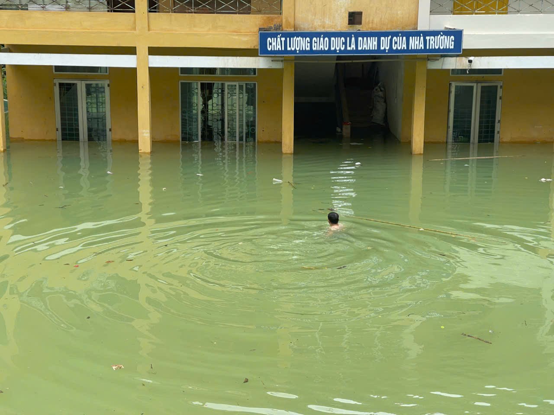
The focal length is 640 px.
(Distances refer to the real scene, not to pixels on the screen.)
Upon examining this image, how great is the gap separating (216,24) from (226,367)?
487 inches

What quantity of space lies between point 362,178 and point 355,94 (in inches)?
421

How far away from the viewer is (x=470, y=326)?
235 inches

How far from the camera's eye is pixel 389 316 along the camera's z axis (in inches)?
241

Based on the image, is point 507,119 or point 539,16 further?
point 507,119

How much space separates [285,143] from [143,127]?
3680 mm

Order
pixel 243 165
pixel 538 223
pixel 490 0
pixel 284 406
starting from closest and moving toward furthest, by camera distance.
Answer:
1. pixel 284 406
2. pixel 538 223
3. pixel 243 165
4. pixel 490 0

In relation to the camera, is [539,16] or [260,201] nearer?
[260,201]

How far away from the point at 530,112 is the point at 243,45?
9.26 m

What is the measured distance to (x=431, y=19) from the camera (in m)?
15.8

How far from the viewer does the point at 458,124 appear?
19594 millimetres

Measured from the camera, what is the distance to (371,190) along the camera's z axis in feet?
39.9

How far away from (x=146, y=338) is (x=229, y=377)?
3.41 feet

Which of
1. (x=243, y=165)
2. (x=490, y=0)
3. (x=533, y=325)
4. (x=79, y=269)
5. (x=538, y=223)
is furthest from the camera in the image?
(x=490, y=0)

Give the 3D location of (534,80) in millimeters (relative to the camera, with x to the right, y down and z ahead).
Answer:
(7675, -3789, 19234)

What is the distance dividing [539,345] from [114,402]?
3560 millimetres

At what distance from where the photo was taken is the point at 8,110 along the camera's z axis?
18.9 meters

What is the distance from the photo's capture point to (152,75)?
19.1 m

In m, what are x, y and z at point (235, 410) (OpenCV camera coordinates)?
(-0.29, 1.43, 4.54)

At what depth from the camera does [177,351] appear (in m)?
5.41

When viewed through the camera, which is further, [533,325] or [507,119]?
[507,119]

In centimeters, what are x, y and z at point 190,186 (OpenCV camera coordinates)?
(-167, -40, 1240)

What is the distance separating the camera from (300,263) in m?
7.58
